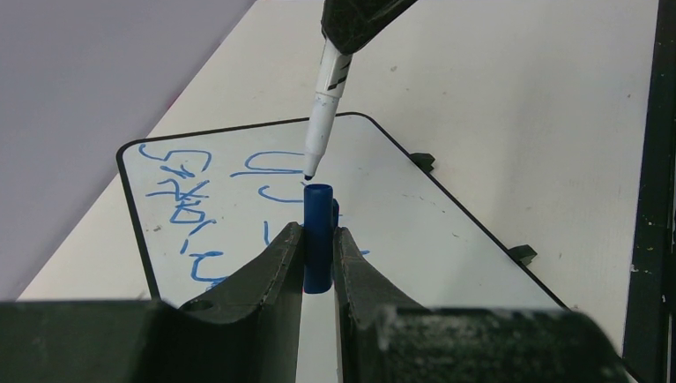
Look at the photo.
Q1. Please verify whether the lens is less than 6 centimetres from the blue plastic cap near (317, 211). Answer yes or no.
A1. no

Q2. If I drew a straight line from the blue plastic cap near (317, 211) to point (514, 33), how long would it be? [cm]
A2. around 54.3 centimetres

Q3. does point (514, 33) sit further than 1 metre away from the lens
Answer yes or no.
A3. no

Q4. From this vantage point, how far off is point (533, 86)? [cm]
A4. around 49.2 centimetres

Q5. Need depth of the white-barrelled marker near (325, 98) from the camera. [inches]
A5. around 5.0 inches

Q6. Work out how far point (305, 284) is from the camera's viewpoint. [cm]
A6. around 15.0 centimetres

